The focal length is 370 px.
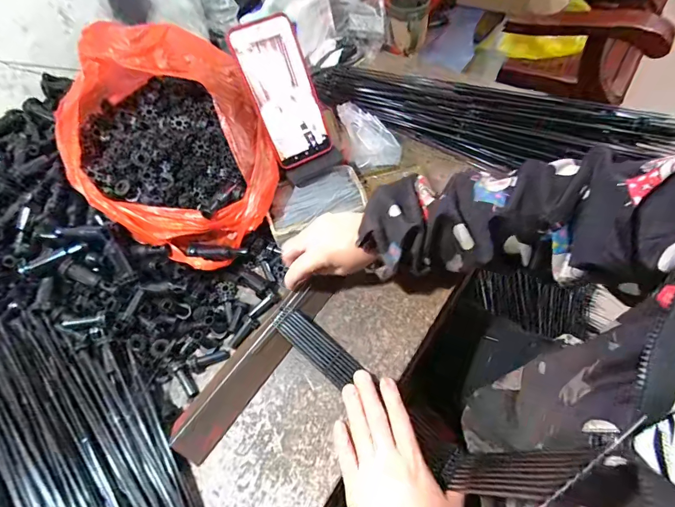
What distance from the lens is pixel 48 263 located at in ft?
1.37

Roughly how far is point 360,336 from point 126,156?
1.108 ft

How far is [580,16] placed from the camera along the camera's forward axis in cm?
111.2

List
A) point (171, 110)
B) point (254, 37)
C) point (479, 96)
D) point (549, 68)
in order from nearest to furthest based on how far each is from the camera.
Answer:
1. point (254, 37)
2. point (171, 110)
3. point (479, 96)
4. point (549, 68)

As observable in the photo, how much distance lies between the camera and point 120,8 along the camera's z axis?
0.51m

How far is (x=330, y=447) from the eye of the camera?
13.87 inches

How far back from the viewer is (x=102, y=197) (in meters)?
0.40

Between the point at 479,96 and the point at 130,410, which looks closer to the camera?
the point at 130,410

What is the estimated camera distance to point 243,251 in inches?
17.43

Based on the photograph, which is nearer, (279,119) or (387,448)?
(387,448)

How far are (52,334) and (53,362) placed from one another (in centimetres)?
3.3

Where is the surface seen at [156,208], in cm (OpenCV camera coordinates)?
(-20.1, -5.1, 41.3)

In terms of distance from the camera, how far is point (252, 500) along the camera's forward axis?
337mm

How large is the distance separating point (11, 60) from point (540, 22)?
130.7 centimetres

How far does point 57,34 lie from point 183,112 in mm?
271

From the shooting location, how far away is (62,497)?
0.31 metres

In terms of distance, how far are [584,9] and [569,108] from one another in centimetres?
95.2

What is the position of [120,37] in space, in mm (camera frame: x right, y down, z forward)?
(-255, -254, 433)

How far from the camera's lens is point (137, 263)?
42.2cm

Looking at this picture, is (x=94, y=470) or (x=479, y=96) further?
(x=479, y=96)

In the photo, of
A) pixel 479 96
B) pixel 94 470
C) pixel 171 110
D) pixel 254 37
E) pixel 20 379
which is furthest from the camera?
pixel 479 96

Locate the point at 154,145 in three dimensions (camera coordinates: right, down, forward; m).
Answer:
(-0.216, -0.128, 0.436)

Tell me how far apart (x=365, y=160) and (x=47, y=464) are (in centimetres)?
46.8
